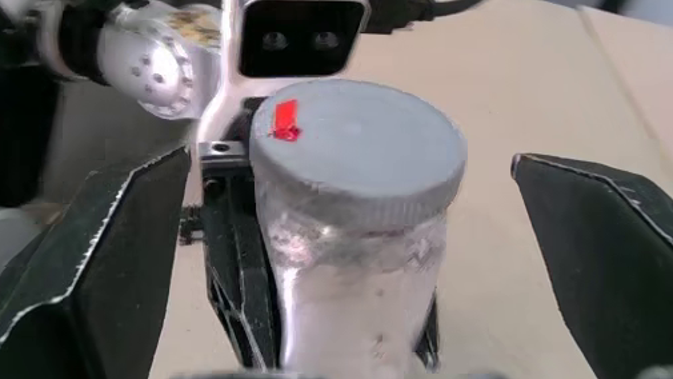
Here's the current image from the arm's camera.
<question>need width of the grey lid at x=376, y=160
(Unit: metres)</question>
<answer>0.044 metres or so.</answer>
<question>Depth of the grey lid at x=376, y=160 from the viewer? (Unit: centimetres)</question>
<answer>It's about 10.6 centimetres away.</answer>
